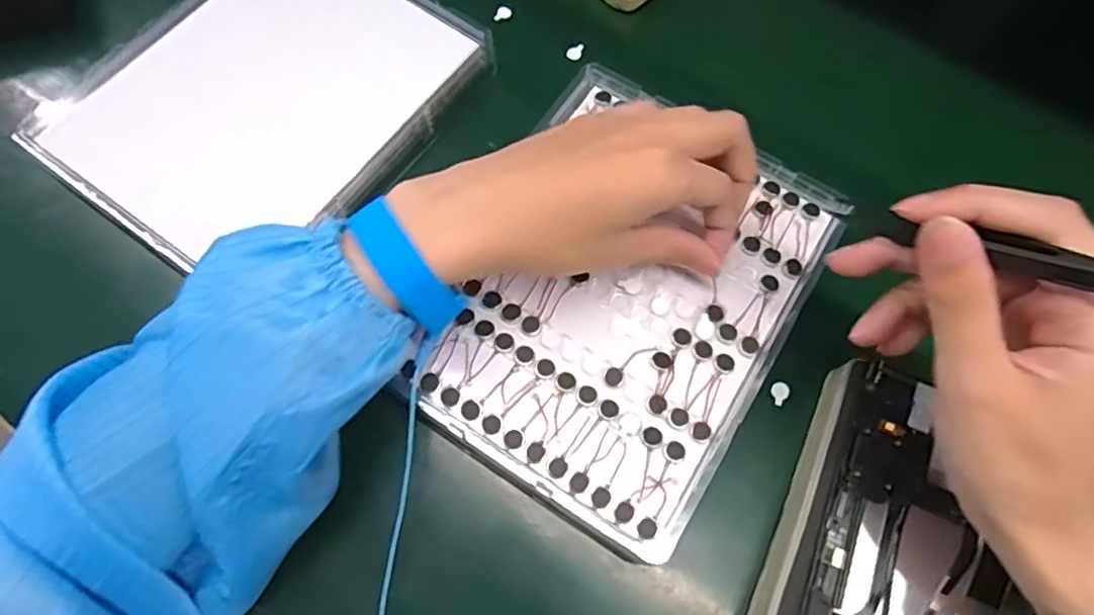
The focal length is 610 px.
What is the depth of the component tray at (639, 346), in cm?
31.1
